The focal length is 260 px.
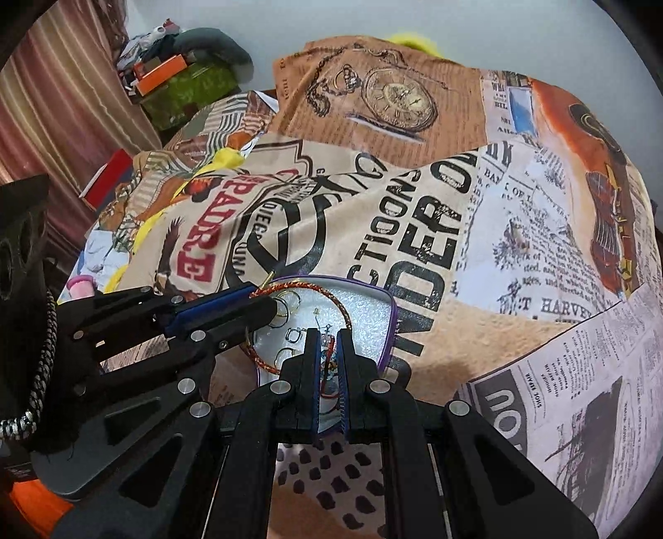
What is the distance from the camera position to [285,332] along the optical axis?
0.157 m

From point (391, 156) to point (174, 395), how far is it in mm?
354

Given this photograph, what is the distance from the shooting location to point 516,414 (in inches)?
3.43

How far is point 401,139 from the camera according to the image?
325 millimetres

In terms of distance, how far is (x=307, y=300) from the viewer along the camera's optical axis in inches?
6.45

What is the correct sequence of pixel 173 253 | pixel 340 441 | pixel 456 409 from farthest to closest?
pixel 173 253, pixel 340 441, pixel 456 409

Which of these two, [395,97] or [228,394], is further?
[395,97]

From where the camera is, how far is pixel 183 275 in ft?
0.688

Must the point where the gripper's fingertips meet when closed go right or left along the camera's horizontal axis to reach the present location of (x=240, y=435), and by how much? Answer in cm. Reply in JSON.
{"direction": "left", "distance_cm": 2.4}

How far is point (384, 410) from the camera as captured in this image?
0.235ft

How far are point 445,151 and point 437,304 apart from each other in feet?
0.892

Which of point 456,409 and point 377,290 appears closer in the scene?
point 456,409

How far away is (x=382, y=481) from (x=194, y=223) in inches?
9.89

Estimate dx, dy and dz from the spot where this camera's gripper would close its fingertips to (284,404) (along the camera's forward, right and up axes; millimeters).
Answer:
(-54, -14, -6)

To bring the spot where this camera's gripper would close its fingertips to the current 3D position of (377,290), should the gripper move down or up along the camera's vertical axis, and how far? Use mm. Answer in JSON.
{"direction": "up", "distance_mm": 27}

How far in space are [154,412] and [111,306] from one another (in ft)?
0.251

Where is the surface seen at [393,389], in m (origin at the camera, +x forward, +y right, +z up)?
(0.077, 0.024, -0.039)

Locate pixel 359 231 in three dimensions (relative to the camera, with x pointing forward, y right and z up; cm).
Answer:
(19.7, 2.8, 3.3)

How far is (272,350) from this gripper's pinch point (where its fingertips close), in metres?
0.041

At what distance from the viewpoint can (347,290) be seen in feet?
0.507

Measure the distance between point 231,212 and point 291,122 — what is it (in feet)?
0.745

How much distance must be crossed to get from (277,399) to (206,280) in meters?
0.166

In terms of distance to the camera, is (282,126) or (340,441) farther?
(282,126)

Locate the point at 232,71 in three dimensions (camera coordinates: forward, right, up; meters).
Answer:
(1.131, -0.558, 1.247)

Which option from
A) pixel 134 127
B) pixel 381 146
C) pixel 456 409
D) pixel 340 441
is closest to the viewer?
pixel 456 409

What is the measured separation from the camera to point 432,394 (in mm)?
129

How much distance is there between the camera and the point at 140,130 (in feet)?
3.651
